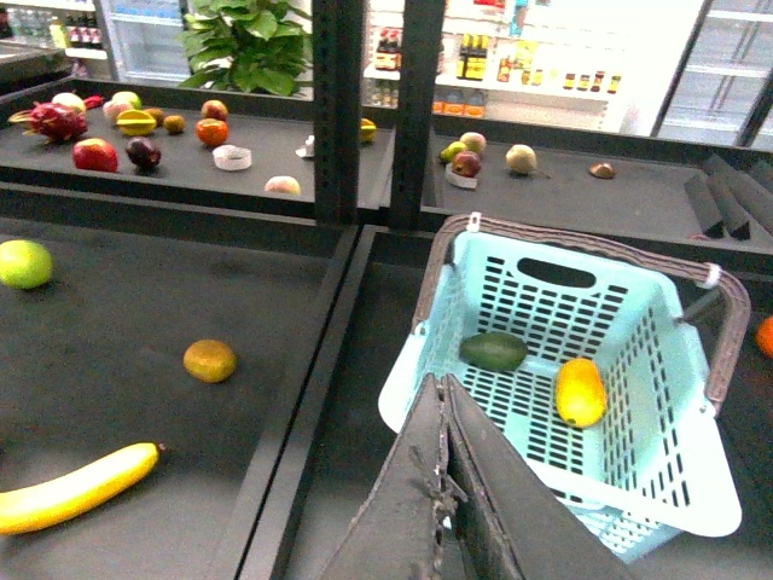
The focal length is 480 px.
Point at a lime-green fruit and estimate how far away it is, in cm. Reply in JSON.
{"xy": [25, 261], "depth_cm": 78.6}
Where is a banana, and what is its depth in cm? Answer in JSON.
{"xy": [71, 491], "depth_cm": 50.0}
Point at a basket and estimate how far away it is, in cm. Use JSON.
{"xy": [676, 483], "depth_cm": 42.7}
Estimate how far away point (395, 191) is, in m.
0.91
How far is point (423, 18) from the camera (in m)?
0.74
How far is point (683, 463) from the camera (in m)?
0.43
